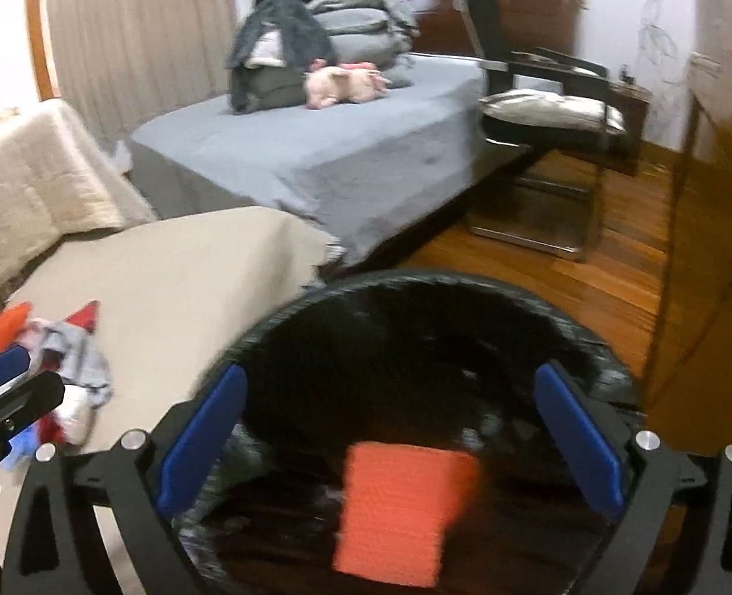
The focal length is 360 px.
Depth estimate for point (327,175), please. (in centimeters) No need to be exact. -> 81cm
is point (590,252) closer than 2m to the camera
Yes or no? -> yes
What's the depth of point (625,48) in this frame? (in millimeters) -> 1285mm
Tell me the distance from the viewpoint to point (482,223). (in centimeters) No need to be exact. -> 127cm
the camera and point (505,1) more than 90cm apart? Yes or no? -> yes
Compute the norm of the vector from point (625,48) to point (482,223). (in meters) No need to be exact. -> 1.54m
